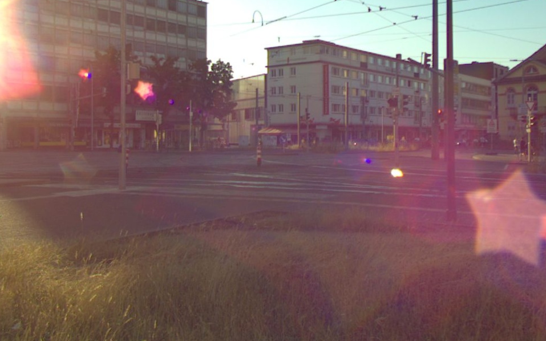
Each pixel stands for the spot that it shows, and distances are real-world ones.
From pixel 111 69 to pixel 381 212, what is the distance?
53.9 metres

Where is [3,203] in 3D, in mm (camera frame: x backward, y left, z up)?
(-10939, 5337, -645)

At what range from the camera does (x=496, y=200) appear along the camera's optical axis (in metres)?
12.7

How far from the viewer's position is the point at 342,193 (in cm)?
1356

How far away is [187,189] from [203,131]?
57393 millimetres

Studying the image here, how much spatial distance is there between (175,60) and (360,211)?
5774cm

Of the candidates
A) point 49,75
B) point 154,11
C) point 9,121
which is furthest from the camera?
point 154,11

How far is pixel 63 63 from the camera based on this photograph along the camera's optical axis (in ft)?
197

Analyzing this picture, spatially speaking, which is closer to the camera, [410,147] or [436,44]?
[436,44]

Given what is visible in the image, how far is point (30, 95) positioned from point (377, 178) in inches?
1894

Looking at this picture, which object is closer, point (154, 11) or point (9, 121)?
point (9, 121)

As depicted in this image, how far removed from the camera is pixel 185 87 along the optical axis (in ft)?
214

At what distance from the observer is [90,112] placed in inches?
2324

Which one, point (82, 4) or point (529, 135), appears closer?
point (82, 4)

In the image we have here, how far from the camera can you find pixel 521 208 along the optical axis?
10.9m

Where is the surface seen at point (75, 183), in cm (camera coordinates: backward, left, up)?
(-1635, 581, -38)

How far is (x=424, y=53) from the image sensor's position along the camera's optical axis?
3179cm

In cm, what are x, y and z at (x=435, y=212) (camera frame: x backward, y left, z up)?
(-1008, -272, -67)

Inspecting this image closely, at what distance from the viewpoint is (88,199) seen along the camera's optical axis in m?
11.7

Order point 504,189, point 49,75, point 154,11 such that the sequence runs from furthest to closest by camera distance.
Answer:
point 154,11
point 49,75
point 504,189

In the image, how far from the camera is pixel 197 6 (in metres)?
76.0

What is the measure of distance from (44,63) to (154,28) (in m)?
16.3

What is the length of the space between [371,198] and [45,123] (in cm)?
5155
